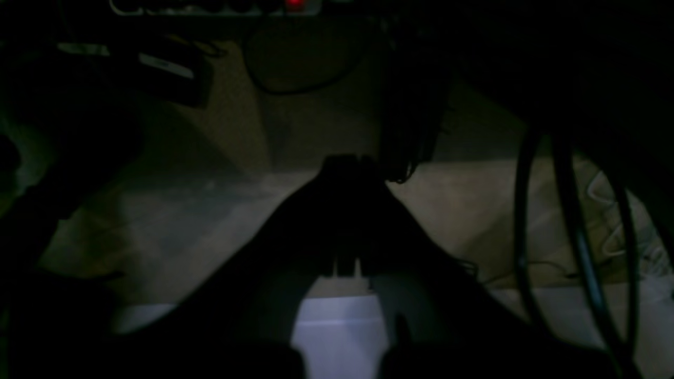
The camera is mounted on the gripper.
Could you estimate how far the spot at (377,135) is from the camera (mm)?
Around 821 millimetres.
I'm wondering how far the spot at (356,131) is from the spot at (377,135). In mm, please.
Roughly 61 millimetres.
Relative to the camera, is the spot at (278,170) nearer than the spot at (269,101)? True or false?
False
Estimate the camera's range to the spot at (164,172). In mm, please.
888 millimetres.
